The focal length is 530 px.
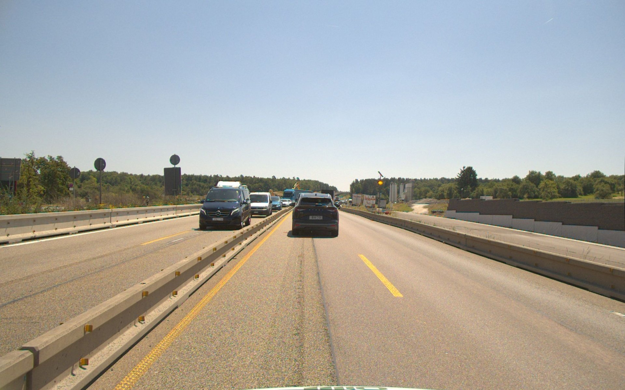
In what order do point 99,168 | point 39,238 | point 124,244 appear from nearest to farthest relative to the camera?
point 124,244, point 39,238, point 99,168

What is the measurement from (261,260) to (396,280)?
12.5 ft

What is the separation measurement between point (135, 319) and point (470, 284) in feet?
20.2

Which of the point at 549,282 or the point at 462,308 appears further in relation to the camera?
the point at 549,282

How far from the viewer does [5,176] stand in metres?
49.6

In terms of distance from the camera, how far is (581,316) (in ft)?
23.7

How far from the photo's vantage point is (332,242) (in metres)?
17.5

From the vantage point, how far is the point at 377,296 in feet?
26.5

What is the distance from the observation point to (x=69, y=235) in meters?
19.4

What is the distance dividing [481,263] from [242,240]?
6574 mm

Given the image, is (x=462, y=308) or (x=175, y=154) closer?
(x=462, y=308)

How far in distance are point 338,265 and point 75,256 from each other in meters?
6.51

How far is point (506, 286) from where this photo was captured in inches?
373

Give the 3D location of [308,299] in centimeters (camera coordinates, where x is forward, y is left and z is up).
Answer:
(774, 14, -152)

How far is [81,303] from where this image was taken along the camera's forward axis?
7.42 m

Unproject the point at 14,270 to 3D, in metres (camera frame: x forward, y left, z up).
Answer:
(10.64, 6.14, -1.51)

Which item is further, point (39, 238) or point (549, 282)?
point (39, 238)

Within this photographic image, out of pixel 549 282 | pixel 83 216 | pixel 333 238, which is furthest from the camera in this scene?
pixel 83 216

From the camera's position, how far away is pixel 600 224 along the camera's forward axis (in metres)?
68.3

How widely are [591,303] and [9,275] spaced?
33.7ft

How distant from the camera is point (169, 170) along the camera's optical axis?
39530 mm

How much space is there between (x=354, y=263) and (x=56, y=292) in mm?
6281

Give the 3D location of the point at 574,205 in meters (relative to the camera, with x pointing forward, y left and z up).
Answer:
(75.28, -36.80, -1.86)
